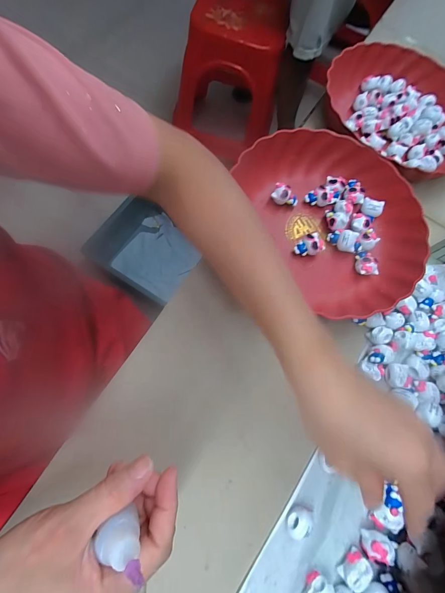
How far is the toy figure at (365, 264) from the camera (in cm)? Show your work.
Opposite edges: (354, 264), (377, 264)
Real size ≈ 3.0 cm
Size in the image = 377 - 354 = 23 px
Focal length ≈ 290 px
Depth = focal length * real size / size in the image = 290 * 3.0 / 23 = 37.8 cm
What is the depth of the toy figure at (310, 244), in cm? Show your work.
Opposite edges: (293, 246), (325, 246)
Real size ≈ 3.9 cm
Size in the image = 325 - 293 = 32 px
Depth = focal length * real size / size in the image = 290 * 3.9 / 32 = 35.3 cm
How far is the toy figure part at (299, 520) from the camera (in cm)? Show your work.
Opposite edges: (299, 505), (299, 541)
Real size ≈ 3.3 cm
Size in the image = 541 - 505 = 36 px
Depth = focal length * real size / size in the image = 290 * 3.3 / 36 = 26.6 cm
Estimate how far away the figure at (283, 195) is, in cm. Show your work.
Opposite edges: (270, 197), (296, 197)
Real size ≈ 3.5 cm
Size in the image = 296 - 270 = 26 px
Depth = focal length * real size / size in the image = 290 * 3.5 / 26 = 39.0 cm
